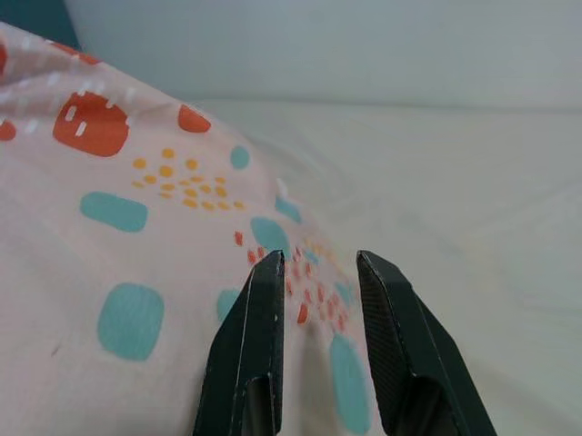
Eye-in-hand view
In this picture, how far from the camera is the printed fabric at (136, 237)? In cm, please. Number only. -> 12.8
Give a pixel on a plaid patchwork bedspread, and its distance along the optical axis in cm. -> Not in frame.
